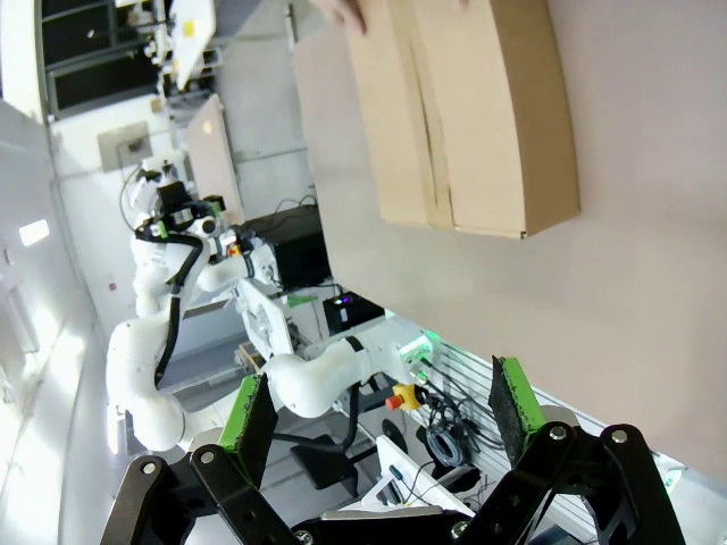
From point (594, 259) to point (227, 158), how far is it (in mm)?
1720

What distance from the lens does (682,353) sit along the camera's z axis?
13.31 inches

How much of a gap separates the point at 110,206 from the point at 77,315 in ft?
6.353

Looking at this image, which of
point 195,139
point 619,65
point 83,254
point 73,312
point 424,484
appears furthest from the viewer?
point 83,254

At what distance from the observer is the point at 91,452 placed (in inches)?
127.31

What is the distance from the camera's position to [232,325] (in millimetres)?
6331

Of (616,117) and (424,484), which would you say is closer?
(616,117)

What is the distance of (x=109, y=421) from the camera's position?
422.0 cm

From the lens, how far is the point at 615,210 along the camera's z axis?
372 millimetres

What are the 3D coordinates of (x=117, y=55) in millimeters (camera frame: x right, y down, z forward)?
(-3930, -3603, 5013)

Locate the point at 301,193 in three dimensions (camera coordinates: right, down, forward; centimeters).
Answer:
(-52.1, -72.7, 333.9)

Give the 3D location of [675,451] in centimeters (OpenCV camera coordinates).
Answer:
(37.2, 20.4, 36.1)

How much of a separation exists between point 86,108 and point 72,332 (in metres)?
3.516

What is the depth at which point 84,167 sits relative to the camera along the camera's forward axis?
17.408ft

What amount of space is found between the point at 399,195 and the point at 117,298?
700.6cm

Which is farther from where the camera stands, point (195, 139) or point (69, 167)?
point (69, 167)

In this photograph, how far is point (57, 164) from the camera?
198.06 inches

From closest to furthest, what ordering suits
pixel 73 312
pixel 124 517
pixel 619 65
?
1. pixel 124 517
2. pixel 619 65
3. pixel 73 312

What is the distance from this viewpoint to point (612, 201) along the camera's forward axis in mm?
371

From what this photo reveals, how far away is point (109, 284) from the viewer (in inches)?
235.59

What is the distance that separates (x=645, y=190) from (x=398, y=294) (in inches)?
21.31

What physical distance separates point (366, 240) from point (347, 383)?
0.334 meters

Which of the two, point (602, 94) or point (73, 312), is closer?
point (602, 94)
